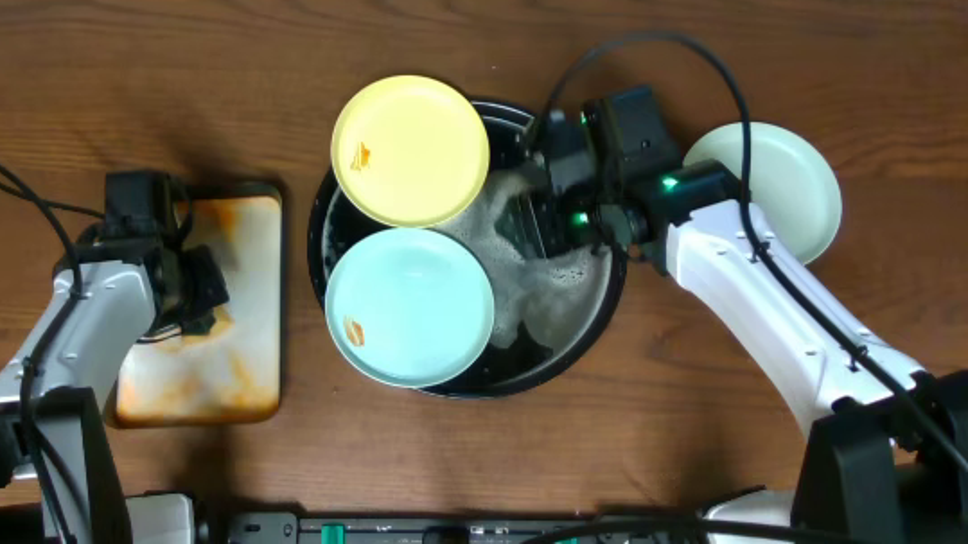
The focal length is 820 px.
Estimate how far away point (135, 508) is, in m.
0.585
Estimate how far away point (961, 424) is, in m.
0.421
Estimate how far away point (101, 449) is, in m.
0.464
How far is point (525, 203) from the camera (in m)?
0.751
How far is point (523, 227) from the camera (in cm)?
76.3
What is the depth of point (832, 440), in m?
0.419
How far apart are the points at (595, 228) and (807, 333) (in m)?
0.251
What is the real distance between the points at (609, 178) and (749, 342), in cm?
23.4
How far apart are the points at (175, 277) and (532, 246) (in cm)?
32.5
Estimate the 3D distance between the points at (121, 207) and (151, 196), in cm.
3.0
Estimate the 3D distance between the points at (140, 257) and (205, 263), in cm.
19.9
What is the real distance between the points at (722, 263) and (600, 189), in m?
0.185
